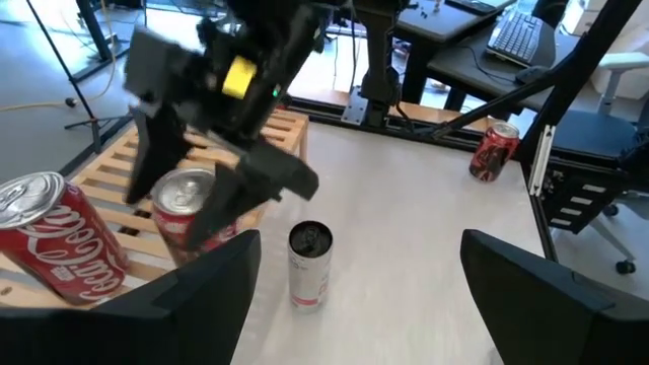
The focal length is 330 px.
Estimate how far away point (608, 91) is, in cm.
160.7
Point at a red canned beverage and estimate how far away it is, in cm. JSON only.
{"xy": [181, 191], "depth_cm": 25.6}
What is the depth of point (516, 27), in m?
1.142
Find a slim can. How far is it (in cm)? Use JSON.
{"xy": [309, 237], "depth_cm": 40.2}
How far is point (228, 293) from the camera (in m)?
0.081
